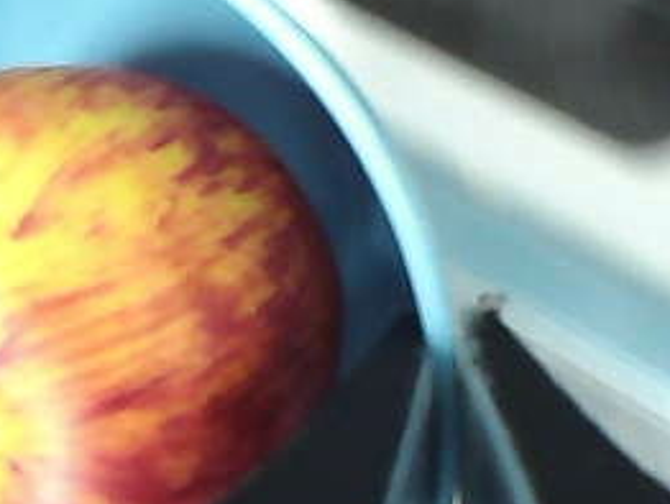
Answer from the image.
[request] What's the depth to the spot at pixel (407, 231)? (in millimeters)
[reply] Approximately 115 millimeters
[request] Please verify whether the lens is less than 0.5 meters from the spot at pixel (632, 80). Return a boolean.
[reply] True
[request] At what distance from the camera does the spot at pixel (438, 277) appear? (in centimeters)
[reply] Approximately 12 centimeters
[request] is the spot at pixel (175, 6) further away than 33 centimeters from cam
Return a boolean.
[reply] False
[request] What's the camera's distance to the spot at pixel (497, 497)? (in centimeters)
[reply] Approximately 10 centimeters
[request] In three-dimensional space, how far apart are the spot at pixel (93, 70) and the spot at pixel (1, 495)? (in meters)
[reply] Approximately 0.05 meters
